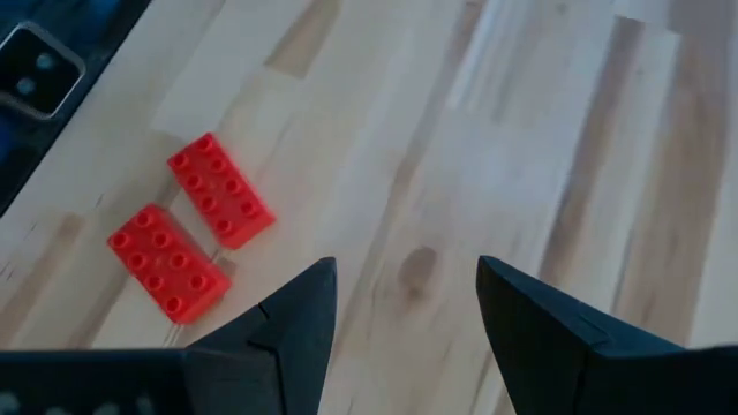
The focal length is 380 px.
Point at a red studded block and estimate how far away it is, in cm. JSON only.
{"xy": [182, 280], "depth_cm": 19.7}
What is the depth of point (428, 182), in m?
0.229
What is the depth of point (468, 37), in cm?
25.7
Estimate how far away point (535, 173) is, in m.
0.229
